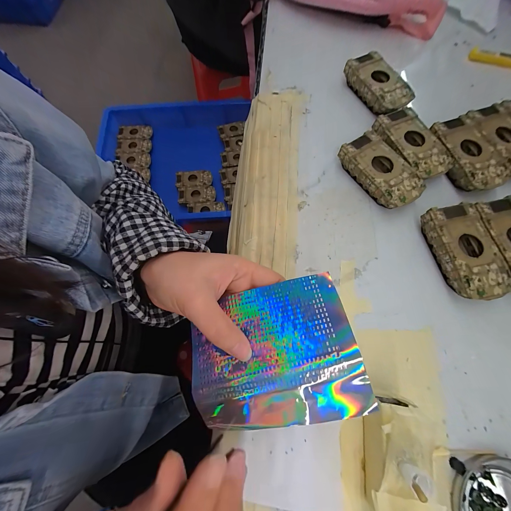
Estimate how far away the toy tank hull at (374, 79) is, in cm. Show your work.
Edge pixels: (352, 58), (399, 108)
True span ≈ 9.4 cm
Span in pixels = √((399 − 352)² + (108 − 58)²) = 69 px
Focal length ≈ 220 px
Distance = focal length × true span ÷ span in pixels = 220 × 9.4 ÷ 69 = 30.0 cm
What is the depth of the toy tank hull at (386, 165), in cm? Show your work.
Edge pixels: (351, 141), (410, 202)
True span ≈ 10.0 cm
Span in pixels = √((410 − 351)² + (202 − 141)²) = 85 px
Distance = focal length × true span ÷ span in pixels = 220 × 10.0 ÷ 85 = 25.9 cm
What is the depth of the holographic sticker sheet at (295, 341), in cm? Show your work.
Edge pixels: (191, 381), (370, 381)
True span ≈ 13.3 cm
Span in pixels = 370 − 191 = 179 px
Distance = focal length × true span ÷ span in pixels = 220 × 13.3 ÷ 179 = 16.3 cm
